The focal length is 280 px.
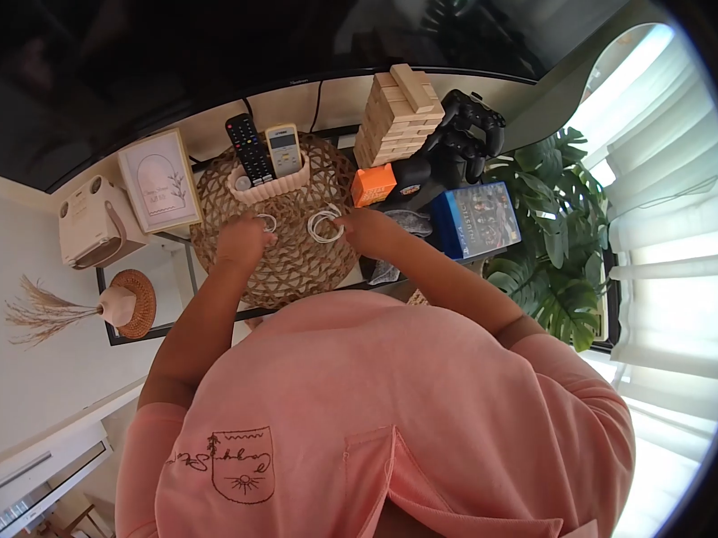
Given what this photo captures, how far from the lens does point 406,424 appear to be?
6.06 inches

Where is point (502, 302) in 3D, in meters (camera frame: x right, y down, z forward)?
(0.195, 0.045, 0.337)

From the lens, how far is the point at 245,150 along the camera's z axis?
41.5 centimetres

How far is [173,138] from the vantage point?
380 millimetres

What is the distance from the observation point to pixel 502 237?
1.717 feet

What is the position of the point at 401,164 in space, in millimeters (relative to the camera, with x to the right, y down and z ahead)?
(80, -188, 472)

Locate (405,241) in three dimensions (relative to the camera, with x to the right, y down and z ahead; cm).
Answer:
(6.9, -3.9, 39.9)

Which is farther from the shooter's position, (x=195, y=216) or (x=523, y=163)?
(x=523, y=163)

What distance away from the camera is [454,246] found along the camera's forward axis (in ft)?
1.720

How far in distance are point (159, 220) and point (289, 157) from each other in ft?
1.007

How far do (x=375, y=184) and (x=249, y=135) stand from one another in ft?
0.768

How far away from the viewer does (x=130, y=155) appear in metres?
0.364

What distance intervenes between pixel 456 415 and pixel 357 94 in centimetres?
53.8

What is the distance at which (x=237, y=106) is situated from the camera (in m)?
0.409

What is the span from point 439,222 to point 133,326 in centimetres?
71.8

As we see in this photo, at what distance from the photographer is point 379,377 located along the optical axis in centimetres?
18.2

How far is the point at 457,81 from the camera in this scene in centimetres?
52.0

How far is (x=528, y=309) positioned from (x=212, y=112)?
92.7 cm

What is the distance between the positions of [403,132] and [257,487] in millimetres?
416
